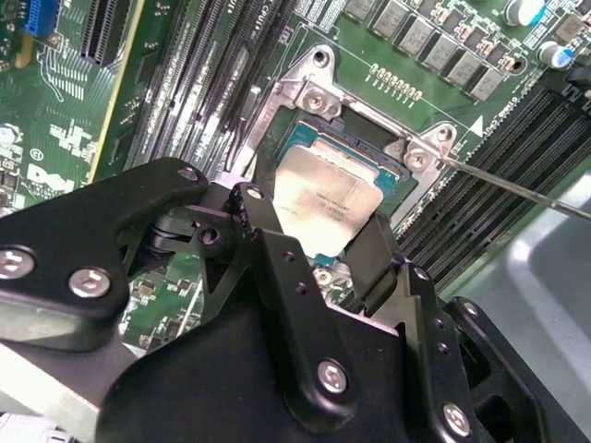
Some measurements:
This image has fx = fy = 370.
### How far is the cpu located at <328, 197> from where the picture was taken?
5.8 inches

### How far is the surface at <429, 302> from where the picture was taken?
4.2 inches

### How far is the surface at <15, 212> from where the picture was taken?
2.7 inches

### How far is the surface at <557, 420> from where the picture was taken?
3.4 inches

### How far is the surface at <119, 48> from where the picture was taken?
5.0 inches

